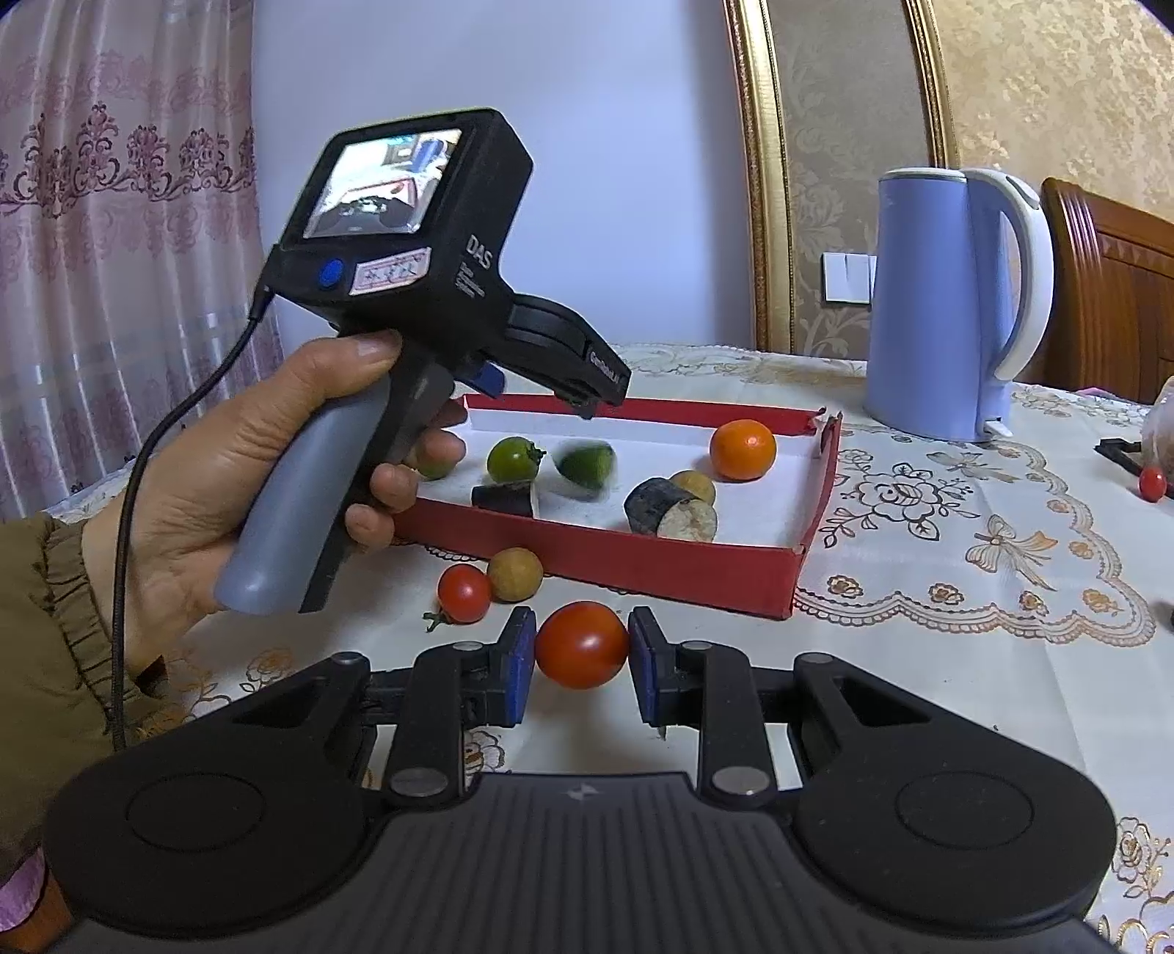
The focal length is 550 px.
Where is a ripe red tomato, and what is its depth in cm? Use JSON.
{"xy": [582, 644], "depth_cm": 12.3}
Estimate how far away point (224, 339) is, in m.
1.18
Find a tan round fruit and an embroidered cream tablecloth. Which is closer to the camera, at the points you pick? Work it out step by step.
Tan round fruit: pixel (516, 574), depth ≈ 24.9 cm
Embroidered cream tablecloth: pixel (954, 624), depth ≈ 19.6 cm
Compare the depths: 19.6 < 24.9
Answer: embroidered cream tablecloth
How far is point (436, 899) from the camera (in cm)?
3.9
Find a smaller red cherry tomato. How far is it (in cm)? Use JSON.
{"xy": [464, 593], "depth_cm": 23.9}
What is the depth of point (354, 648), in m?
0.23
